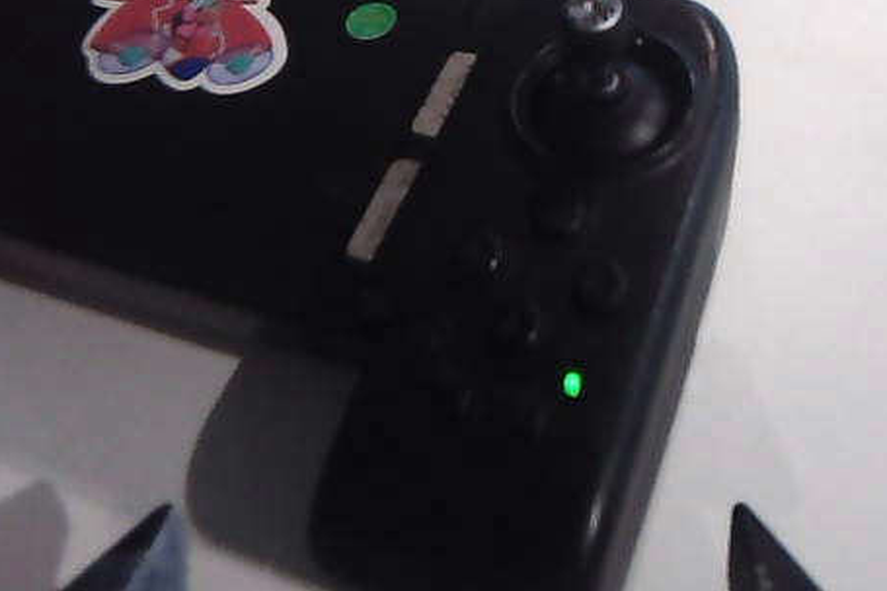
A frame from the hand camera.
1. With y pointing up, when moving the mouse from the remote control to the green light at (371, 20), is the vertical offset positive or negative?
Positive
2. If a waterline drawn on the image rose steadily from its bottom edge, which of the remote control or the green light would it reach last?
The green light
